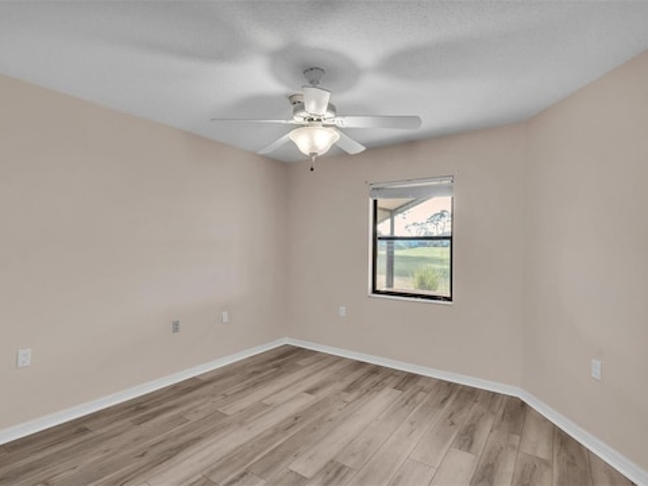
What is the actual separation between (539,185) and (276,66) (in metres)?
2.26

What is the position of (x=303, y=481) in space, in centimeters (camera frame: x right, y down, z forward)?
(-12, 132, 214)

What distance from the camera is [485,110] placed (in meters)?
3.07

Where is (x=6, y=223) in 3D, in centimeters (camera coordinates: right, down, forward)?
(-205, -13, 236)

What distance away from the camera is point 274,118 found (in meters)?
3.18

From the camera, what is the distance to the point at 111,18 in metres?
1.81

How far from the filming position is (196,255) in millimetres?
3663

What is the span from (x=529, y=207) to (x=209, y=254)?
2915mm

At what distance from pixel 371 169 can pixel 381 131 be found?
689 mm

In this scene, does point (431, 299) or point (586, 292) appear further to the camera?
point (431, 299)

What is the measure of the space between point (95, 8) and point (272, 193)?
2930 mm

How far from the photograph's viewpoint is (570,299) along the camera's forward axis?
284 centimetres

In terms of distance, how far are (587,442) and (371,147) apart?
3.01 metres

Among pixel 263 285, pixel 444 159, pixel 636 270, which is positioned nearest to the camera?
pixel 636 270

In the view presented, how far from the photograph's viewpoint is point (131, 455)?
2285mm

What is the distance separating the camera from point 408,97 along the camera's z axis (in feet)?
9.24

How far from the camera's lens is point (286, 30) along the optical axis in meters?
1.94

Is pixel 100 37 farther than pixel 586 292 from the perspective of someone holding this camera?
No

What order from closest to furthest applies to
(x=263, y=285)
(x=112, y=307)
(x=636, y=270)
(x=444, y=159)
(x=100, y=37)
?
1. (x=100, y=37)
2. (x=636, y=270)
3. (x=112, y=307)
4. (x=444, y=159)
5. (x=263, y=285)

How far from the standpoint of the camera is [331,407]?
306cm

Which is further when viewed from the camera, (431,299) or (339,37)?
(431,299)

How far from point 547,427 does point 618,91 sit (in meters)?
2.25

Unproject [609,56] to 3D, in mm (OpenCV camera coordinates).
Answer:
(1598, -1053, 2294)
